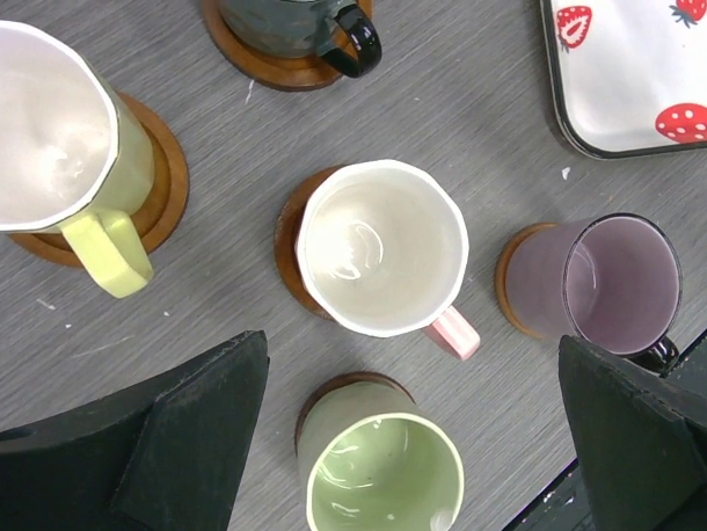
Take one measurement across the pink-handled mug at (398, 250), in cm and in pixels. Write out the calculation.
True size: about 8.2 cm
Endpoints: (376, 337), (419, 169)
Size in pixels = sqrt((419 - 376)^2 + (337 - 169)^2) = 173 px
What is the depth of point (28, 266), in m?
0.30
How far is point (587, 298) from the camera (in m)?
0.39
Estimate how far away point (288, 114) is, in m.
0.34
